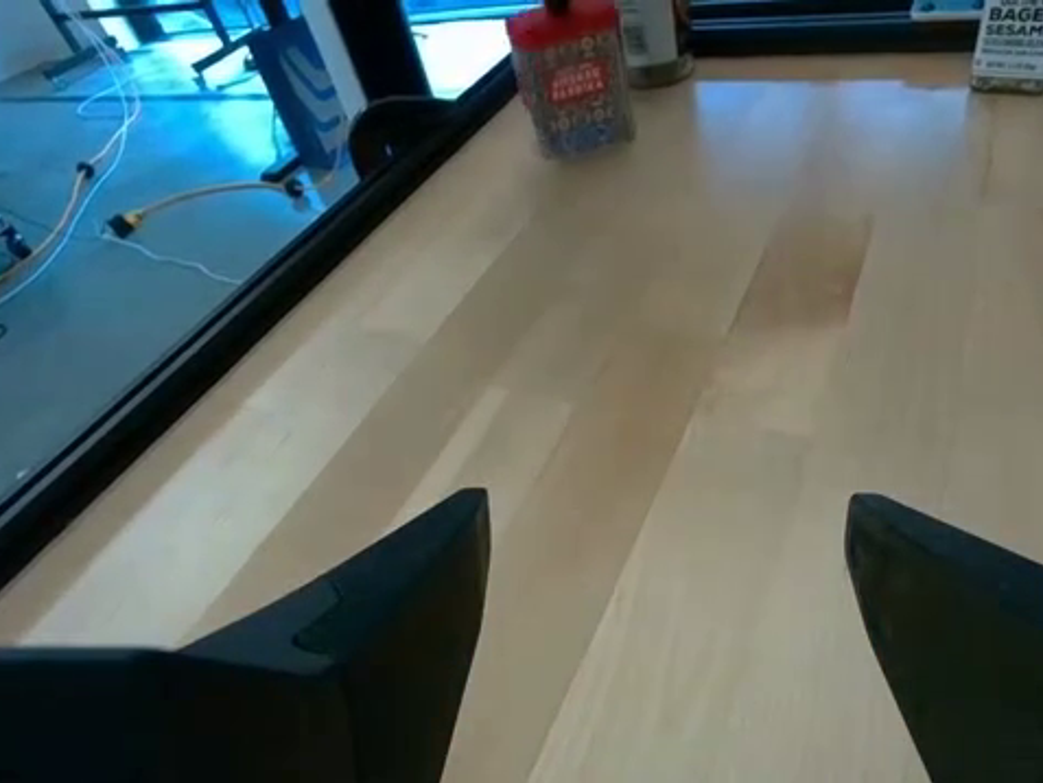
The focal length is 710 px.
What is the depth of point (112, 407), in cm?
33.3
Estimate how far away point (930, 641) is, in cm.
8.3
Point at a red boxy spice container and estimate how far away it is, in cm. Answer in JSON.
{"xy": [567, 47], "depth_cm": 41.8}
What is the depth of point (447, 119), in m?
0.50
